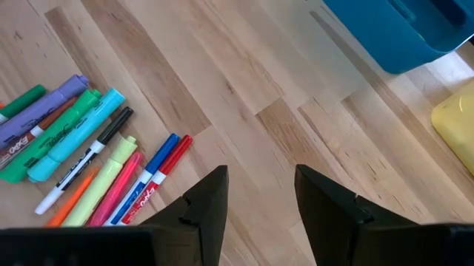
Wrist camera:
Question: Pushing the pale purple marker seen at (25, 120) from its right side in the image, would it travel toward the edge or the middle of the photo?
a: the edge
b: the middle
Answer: a: the edge

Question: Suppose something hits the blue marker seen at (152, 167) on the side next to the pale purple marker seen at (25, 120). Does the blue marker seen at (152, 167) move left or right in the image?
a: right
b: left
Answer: a: right

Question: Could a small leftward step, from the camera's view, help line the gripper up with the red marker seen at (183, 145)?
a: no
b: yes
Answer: b: yes

